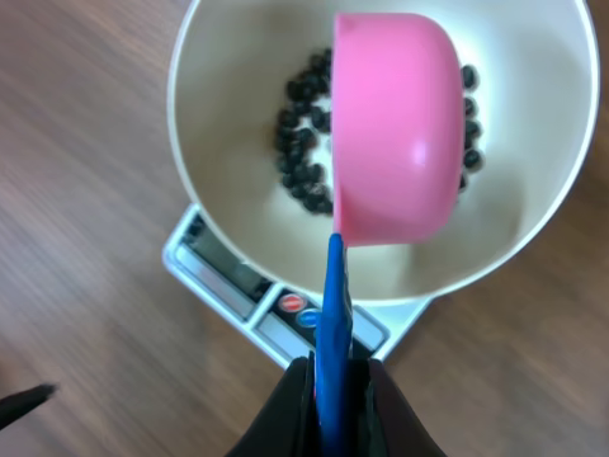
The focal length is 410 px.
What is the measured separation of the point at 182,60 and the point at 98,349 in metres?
0.230

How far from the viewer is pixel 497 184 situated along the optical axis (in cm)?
18.7

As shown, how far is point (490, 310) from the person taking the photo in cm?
24.2

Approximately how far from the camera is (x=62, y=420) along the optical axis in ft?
1.052

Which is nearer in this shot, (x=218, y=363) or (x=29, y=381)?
(x=218, y=363)

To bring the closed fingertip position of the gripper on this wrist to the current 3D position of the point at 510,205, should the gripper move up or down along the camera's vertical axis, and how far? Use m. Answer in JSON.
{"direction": "up", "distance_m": 0.045}

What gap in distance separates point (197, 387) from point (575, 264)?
0.259 meters

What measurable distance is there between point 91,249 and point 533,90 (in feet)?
0.988

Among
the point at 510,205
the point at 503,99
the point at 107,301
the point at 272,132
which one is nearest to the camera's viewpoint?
the point at 510,205

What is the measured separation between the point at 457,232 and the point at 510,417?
13.4 centimetres

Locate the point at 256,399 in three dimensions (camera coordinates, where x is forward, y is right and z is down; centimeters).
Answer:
(28.1, -3.1, 11.5)

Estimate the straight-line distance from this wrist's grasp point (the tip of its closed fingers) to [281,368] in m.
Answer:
0.192

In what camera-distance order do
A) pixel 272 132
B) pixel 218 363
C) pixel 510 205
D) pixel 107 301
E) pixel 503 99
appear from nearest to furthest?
pixel 510 205, pixel 503 99, pixel 272 132, pixel 218 363, pixel 107 301

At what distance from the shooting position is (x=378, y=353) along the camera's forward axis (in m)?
0.238

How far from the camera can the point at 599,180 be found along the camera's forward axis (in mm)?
227

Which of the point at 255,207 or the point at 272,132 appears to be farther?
the point at 272,132

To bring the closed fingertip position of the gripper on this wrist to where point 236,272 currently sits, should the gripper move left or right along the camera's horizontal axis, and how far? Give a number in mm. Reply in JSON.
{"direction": "left", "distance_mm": 50}

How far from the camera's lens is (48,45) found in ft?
1.060

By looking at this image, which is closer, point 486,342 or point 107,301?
point 486,342

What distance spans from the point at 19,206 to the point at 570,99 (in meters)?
0.367

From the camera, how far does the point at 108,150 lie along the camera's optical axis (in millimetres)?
310

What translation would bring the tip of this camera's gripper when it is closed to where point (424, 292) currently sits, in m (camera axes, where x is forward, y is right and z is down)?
(0.059, 0.038, -0.010)

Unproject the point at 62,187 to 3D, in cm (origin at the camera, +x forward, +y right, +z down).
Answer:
(32.0, -17.8, -3.1)

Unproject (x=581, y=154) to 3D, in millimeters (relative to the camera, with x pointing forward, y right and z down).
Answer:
(138, 99, -27)

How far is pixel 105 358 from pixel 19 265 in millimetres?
100

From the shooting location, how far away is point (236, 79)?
207 millimetres

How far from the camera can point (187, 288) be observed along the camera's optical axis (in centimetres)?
29.4
